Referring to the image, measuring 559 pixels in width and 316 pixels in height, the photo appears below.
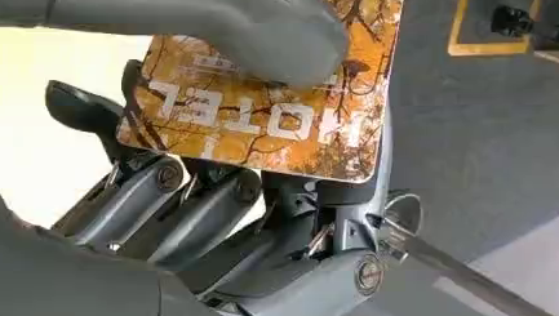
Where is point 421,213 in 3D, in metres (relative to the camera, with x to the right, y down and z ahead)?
(0.578, 0.225, 2.217)

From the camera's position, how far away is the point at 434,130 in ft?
6.99

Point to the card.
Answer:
(369, 18)

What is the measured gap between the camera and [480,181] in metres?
2.56

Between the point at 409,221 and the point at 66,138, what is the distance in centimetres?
195.6

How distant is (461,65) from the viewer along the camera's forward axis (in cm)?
206.9

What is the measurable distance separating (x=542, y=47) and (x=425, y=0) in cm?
89.2

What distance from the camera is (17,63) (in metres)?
0.36

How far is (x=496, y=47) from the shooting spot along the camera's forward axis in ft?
7.14

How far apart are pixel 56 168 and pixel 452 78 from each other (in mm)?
1881

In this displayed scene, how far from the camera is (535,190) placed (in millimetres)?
3065

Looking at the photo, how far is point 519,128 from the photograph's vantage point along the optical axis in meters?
2.62

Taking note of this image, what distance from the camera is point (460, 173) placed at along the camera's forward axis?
2400 millimetres

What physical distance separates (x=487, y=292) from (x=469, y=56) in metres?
0.89

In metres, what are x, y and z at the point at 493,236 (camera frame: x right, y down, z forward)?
(1.164, 0.428, 2.926)
